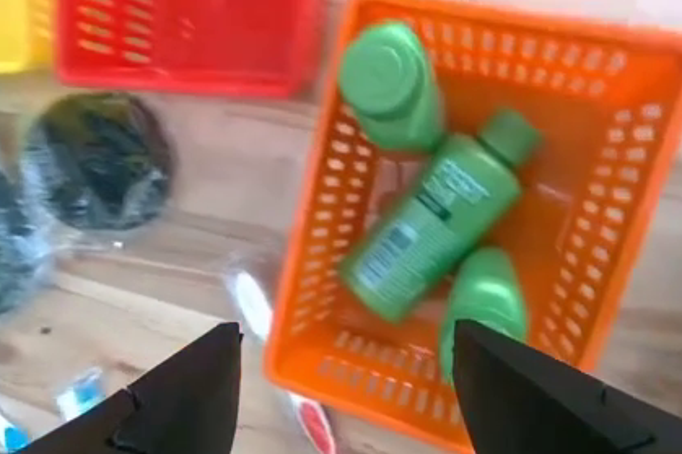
Q1. After a horizontal flip of this frame, like a selfie preview, where would the orange basket at pixel column 599, row 80 appear: right or left?
A1. left

Q2. From which side should air be blown at the orange basket at pixel column 599, row 80 to move it toward the photo's middle, right or left?
A2. right

